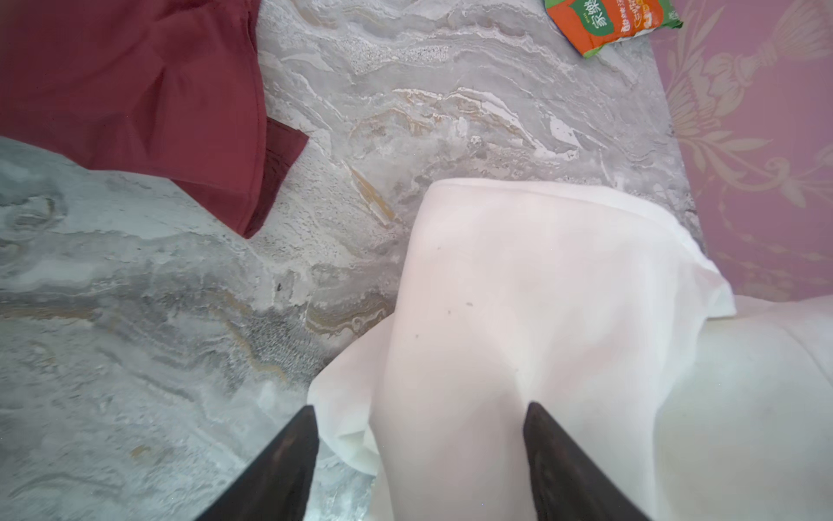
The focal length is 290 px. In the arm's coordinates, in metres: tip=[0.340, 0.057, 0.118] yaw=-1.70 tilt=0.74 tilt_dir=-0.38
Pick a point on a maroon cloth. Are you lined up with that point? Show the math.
Maroon cloth: at (131, 84)
Where the gripper would land, going straight down: (380, 375)
Offset right in the image ≈ -0.133 m
Offset up in the image ≈ 0.139 m
Image right, in the arm's axes = (cos(yaw), sin(yaw)) = (cos(-1.70), sin(-1.70)) = (-0.129, -0.992)
Image up, in the arm's axes = (-sin(yaw), cos(yaw)) = (0.992, -0.129)
Move = offset right × image right + offset up × image up = -0.133 × (-0.129, -0.992) + 0.139 × (0.992, -0.129) = (0.155, 0.114) m
New position = tip + move = (0.340, 0.057) + (0.155, 0.114) = (0.495, 0.171) m
Distance to move = √(0.155² + 0.114²) = 0.192 m
Lined up (within 0.02 m)? 0.192 ≥ 0.02, so no
